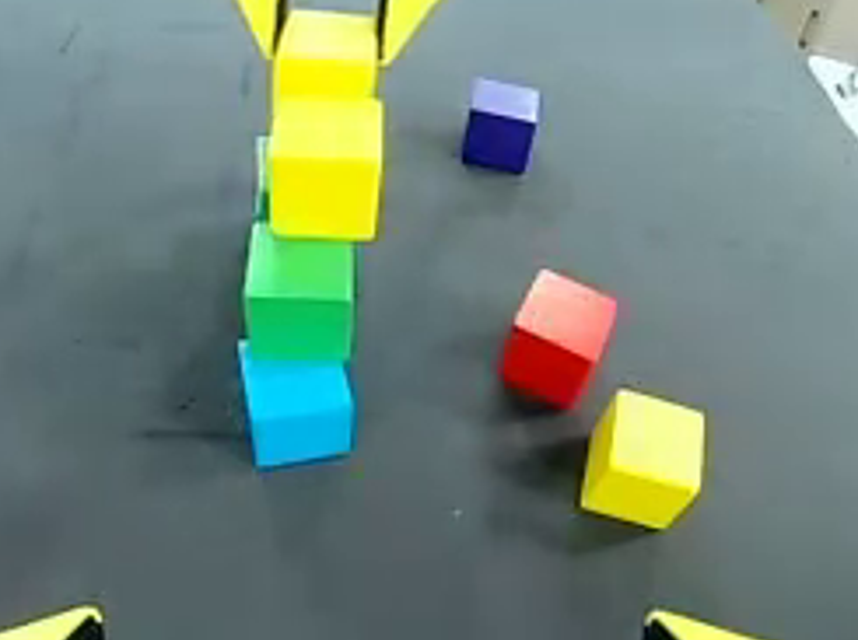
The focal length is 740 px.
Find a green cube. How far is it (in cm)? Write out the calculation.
Pixel: (292, 278)
Endpoints: (299, 239), (299, 358)
Apparent span = 358 - 239 = 119 px
Actual span ~ 3.4 cm
Distance = focal length * actual span / apparent span = 740 * 3.4 / 119 = 21.1 cm
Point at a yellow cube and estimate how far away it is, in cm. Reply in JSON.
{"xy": [653, 445], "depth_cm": 21.3}
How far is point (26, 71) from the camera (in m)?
0.368
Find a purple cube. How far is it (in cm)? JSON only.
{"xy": [502, 110], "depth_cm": 31.0}
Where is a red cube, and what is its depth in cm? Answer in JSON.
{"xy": [558, 337], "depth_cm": 23.6}
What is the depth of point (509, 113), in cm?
30.8
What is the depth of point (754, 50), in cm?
44.6
